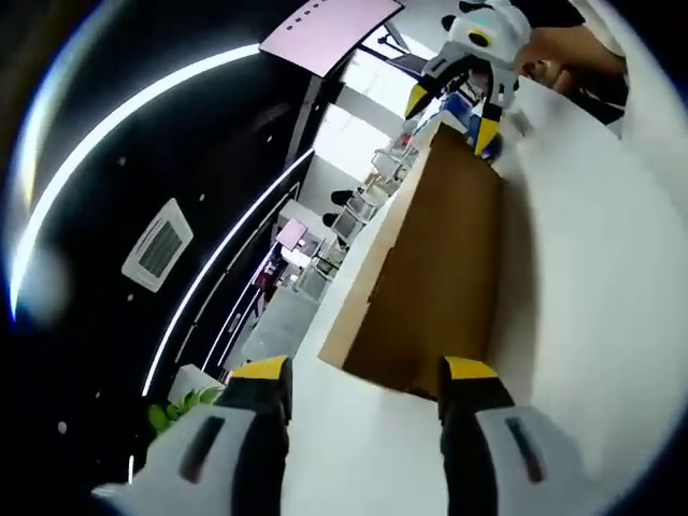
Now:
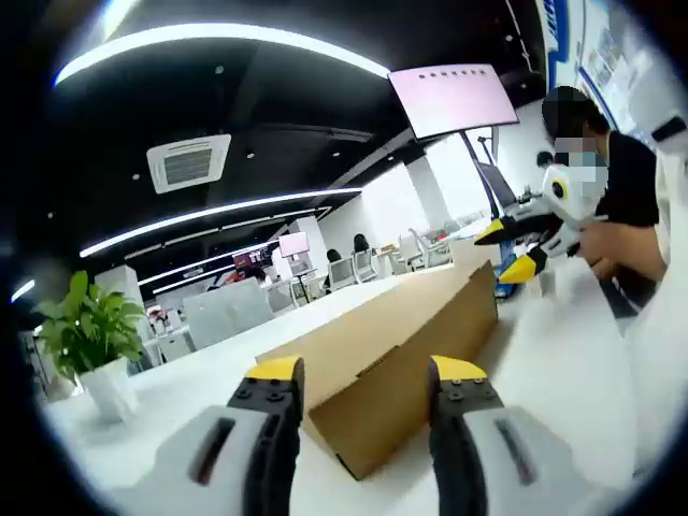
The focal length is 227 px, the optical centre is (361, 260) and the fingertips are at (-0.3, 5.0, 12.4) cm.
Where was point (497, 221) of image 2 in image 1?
[417, 87]
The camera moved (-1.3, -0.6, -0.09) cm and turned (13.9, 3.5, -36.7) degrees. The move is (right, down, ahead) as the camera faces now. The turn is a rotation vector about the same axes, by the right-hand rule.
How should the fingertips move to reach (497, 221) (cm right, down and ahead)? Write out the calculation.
Match in image 1: (417, 87)
Lens distortion: too large to triangulate
Depth ≈ 27.4 cm
Right of the camera ≈ 19.1 cm
Down from the camera ≈ -5.5 cm
From the fingertips = (right, down, depth) − fingertips = (19.1, -5.5, 27.4) − (-0.3, 5.0, 12.4) = (19.4, -10.5, 15.0) cm
Between the fingers? no
